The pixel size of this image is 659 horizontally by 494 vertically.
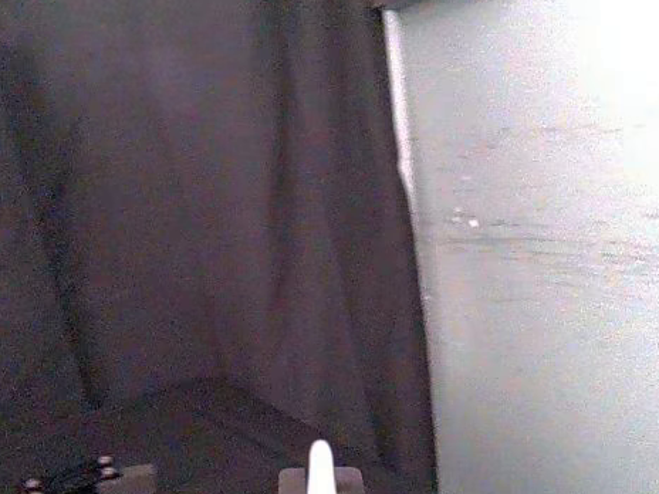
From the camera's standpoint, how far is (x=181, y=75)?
728 millimetres

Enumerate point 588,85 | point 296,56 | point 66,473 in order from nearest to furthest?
point 66,473 → point 588,85 → point 296,56

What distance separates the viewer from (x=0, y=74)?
0.625 metres

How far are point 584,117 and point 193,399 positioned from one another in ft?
1.895

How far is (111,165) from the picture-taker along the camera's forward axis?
2.323ft

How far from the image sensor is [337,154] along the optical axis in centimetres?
80.8

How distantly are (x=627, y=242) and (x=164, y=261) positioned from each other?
563 millimetres

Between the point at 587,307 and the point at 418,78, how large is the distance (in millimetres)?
368

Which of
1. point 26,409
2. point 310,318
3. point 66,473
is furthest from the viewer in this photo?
point 310,318

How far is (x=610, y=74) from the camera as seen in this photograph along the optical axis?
0.605 meters

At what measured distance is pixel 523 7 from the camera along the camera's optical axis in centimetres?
66.1

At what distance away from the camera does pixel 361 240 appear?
32.44 inches

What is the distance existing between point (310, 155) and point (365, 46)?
0.538ft

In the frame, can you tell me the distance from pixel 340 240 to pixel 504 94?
0.962 ft

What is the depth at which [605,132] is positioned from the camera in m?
0.619

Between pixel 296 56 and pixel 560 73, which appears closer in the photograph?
pixel 560 73

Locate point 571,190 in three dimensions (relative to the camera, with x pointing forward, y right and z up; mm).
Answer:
(659, 272, 63)

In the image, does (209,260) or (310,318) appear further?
(310,318)

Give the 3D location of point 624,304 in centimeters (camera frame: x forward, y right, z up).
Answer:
(63.8, 32.3, -6.4)

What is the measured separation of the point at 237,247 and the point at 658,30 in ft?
1.771

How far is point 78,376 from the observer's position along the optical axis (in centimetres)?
71.6

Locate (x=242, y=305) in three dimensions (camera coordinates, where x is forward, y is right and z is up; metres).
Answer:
(0.813, -0.129, -0.087)

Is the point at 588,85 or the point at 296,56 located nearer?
the point at 588,85
